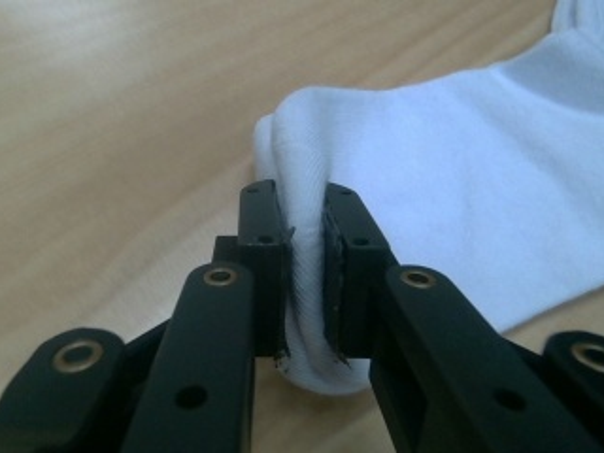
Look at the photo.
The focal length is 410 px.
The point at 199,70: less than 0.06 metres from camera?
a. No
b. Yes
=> a. No
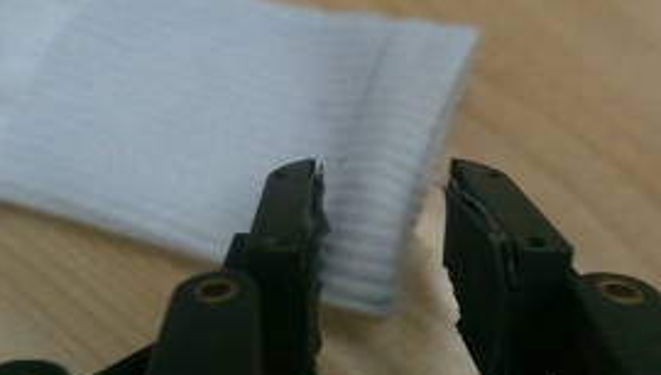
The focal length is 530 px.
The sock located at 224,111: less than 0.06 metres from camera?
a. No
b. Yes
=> a. No
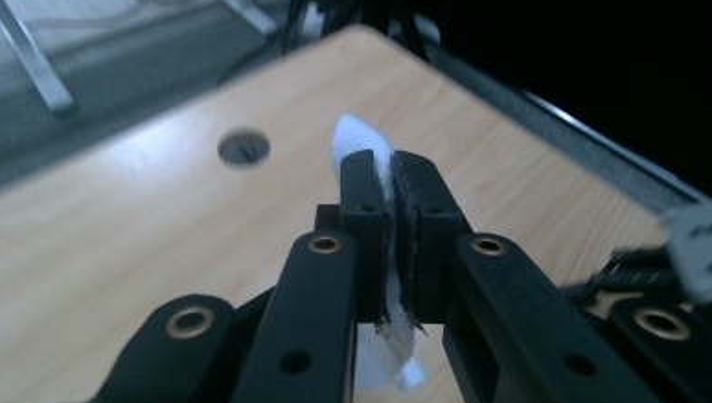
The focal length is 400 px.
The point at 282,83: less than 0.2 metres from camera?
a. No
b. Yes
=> a. No
